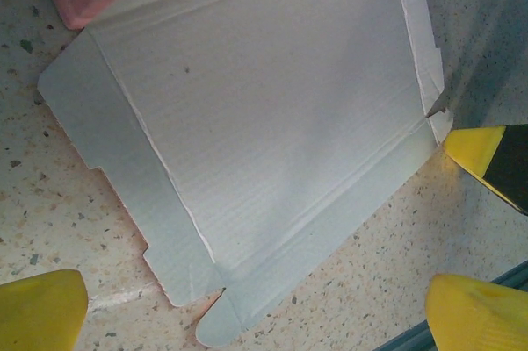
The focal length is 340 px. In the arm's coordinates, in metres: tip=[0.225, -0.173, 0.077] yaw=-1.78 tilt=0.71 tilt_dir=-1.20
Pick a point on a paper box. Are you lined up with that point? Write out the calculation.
Paper box: at (268, 113)
Spot straight below the gripper: (163, 231)
Gap right in the image ≈ 0.055 m
Gap up in the image ≈ 0.052 m
Image right, in the arm's axes = (cos(yaw), sin(yaw)) = (cos(-1.78), sin(-1.78)) = (-0.208, -0.978)
Image up, in the arm's axes = (-sin(yaw), cos(yaw)) = (0.978, -0.208)
Move = gap right × image right + gap up × image up = 0.055 × (-0.208, -0.978) + 0.052 × (0.978, -0.208) = (0.039, -0.065) m
New position = tip + move = (0.225, -0.173) + (0.039, -0.065) = (0.264, -0.238) m
Distance to move = √(0.039² + (-0.065)²) = 0.076 m
Lined up (within 0.02 m)? 0.076 ≥ 0.02, so no
